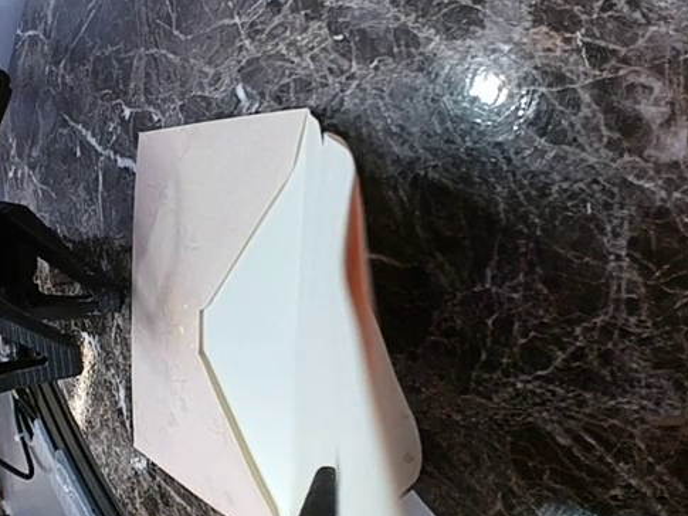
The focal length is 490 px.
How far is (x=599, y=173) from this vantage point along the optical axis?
9.3cm

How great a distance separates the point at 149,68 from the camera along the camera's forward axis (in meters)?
0.21

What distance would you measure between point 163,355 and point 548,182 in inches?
6.72

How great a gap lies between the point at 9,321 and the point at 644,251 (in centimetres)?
21.3

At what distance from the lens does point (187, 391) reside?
0.19 meters

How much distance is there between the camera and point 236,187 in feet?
0.55

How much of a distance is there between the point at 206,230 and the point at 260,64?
0.07m

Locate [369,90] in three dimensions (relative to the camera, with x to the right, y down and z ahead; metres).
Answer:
(0.007, -0.047, 0.129)

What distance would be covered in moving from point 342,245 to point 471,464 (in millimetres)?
68

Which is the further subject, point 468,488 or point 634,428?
point 468,488

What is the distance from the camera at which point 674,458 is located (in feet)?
0.27

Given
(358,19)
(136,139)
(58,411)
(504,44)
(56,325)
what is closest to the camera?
(504,44)

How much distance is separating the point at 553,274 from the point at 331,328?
63 mm

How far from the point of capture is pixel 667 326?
0.09 m

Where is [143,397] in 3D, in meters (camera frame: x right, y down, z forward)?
(-0.097, 0.069, 0.218)

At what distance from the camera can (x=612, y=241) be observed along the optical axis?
0.303 feet

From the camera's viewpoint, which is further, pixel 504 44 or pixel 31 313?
pixel 31 313

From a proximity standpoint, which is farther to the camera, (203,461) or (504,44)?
(203,461)

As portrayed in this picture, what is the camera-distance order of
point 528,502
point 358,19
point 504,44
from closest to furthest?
1. point 528,502
2. point 504,44
3. point 358,19

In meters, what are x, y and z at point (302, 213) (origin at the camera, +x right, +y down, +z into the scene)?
(-0.012, -0.013, 0.146)

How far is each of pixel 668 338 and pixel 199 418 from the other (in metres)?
0.17

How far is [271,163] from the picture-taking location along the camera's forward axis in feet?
0.51

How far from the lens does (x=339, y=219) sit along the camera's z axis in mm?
134
